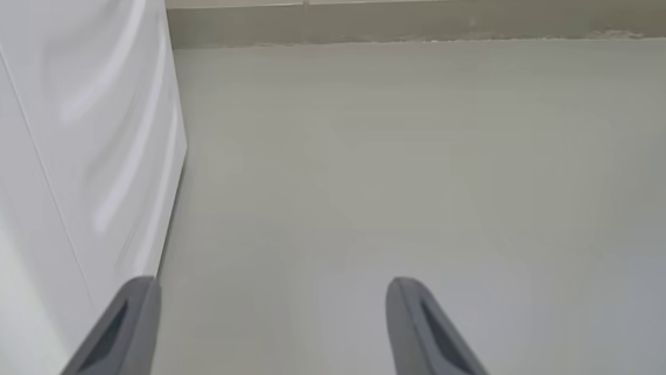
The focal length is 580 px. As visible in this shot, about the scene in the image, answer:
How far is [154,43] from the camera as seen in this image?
533 mm

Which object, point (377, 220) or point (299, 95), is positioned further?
point (299, 95)

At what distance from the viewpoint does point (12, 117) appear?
0.860 ft

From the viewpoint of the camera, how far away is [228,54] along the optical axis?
90.7 cm

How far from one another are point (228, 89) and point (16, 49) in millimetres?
564

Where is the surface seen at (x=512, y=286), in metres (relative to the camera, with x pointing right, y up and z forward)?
(0.166, -0.093, 0.562)

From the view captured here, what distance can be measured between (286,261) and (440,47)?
1.627 feet

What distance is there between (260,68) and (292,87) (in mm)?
76

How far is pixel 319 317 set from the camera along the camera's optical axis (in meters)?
0.527

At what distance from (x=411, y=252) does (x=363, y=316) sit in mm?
95

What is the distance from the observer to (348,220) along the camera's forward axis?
627 mm

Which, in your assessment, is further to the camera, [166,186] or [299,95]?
[299,95]

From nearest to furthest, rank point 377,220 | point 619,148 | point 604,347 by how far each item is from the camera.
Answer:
1. point 604,347
2. point 377,220
3. point 619,148

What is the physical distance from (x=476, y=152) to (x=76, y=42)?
50.5cm

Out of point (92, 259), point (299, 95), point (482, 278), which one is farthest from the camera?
point (299, 95)

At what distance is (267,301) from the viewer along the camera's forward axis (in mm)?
537

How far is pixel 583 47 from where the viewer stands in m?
0.928

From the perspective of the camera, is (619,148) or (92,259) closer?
(92,259)

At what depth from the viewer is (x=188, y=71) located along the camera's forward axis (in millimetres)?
866

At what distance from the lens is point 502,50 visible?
3.004 feet

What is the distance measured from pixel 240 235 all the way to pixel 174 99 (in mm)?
173

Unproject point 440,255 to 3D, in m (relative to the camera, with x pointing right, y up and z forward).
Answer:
(0.105, -0.068, 0.590)

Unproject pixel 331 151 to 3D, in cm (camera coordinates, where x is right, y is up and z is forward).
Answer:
(-0.3, 4.5, 71.9)
